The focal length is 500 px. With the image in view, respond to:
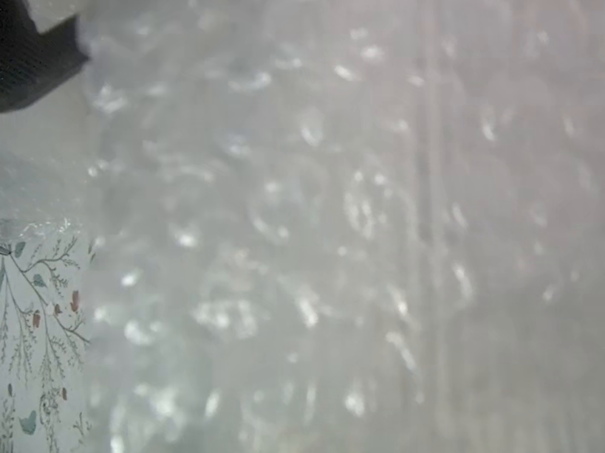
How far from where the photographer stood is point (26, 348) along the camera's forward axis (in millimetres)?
393

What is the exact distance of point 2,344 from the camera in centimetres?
42.5

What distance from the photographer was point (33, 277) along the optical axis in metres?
0.391

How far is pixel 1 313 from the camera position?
433 millimetres
